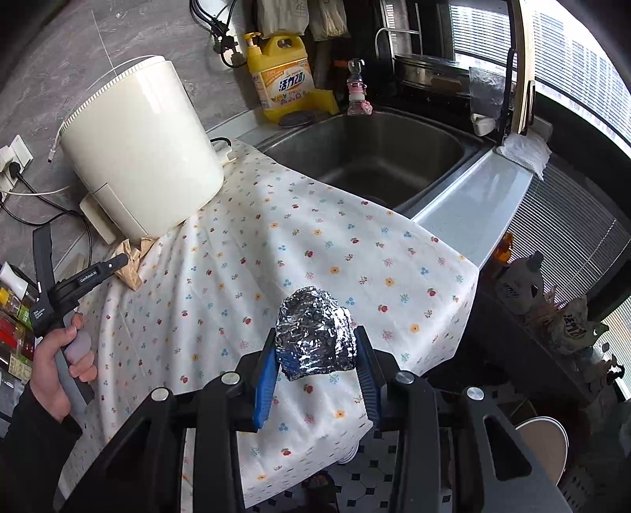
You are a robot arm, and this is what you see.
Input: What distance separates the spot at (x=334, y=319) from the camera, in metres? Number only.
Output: 0.100
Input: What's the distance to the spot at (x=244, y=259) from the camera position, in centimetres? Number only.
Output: 25.8
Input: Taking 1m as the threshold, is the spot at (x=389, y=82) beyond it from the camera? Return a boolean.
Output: False
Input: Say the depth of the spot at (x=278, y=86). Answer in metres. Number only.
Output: 0.424
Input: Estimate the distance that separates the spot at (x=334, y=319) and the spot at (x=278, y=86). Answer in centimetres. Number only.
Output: 54.9
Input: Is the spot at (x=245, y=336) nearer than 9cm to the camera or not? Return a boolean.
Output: False
